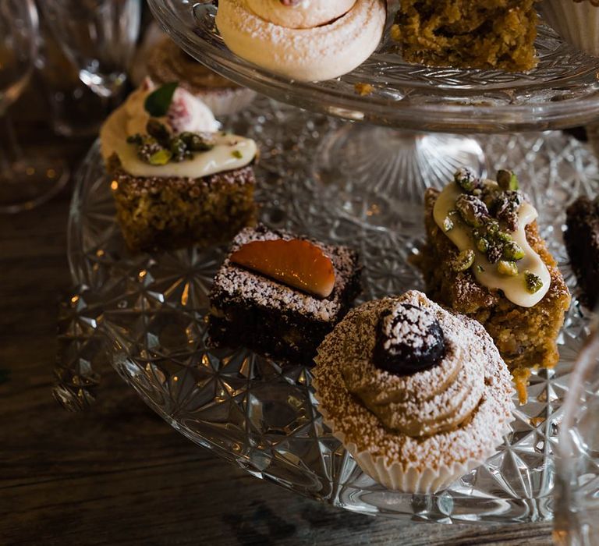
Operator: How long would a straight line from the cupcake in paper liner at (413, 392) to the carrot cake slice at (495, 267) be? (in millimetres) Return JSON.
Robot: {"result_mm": 68}
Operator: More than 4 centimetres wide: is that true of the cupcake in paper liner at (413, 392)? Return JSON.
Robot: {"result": true}
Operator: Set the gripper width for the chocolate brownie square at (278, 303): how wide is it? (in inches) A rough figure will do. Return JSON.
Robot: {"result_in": 2}
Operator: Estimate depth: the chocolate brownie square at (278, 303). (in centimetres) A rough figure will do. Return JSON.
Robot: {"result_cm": 41}
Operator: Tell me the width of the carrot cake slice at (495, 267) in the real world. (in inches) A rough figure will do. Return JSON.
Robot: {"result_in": 2}
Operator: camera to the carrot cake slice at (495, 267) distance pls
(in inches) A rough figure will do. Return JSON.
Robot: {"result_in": 16}
